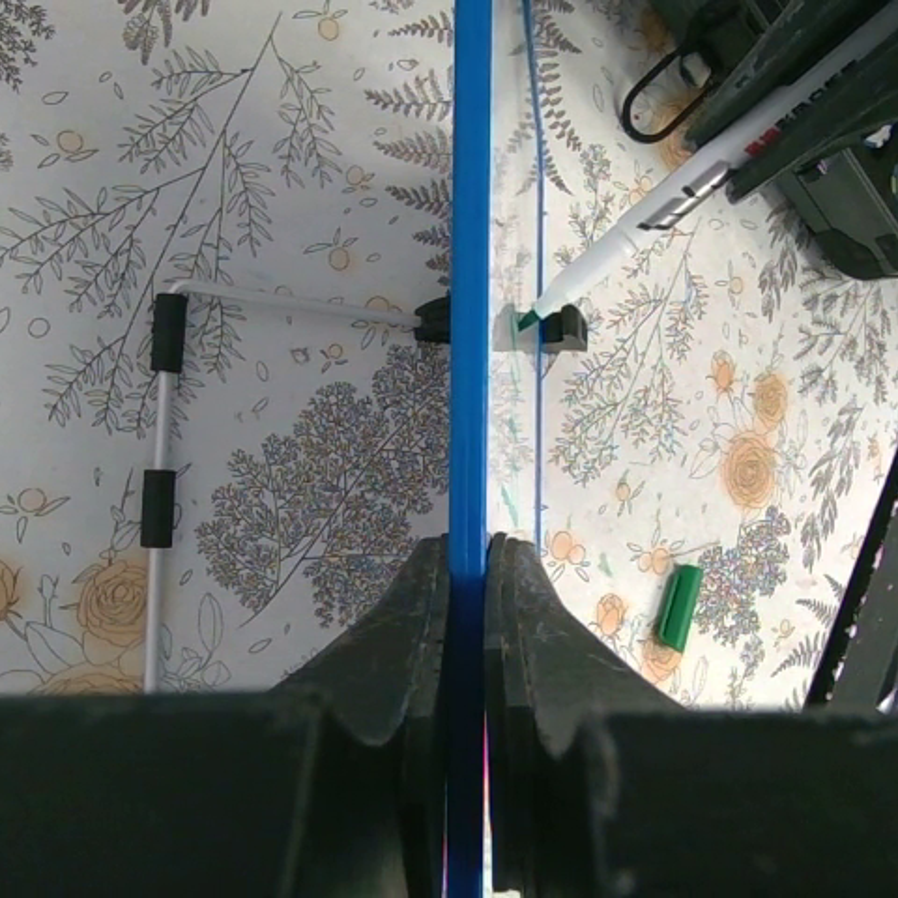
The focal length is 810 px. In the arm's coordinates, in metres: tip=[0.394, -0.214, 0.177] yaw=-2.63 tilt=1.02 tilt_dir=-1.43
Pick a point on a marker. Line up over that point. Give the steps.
Marker: at (747, 135)
Going straight down, the gripper lands at: (253, 525)
Gap right in the picture ≈ 0.068 m
Gap up in the picture ≈ 0.094 m
Picture right, in the arm's axes = (cos(yaw), sin(yaw)) = (cos(-2.63), sin(-2.63)) = (-0.872, -0.490)
Picture up, in the arm's axes = (-sin(yaw), cos(yaw)) = (0.490, -0.872)
Move = gap right × picture right + gap up × picture up = 0.068 × (-0.872, -0.490) + 0.094 × (0.490, -0.872) = (-0.013, -0.115) m
New position = tip + move = (0.394, -0.214) + (-0.013, -0.115) = (0.381, -0.329) m
Distance to move = √((-0.013)² + (-0.115)²) = 0.116 m
Lined up before the move (within 0.02 m)? 0.116 ≥ 0.02, so no
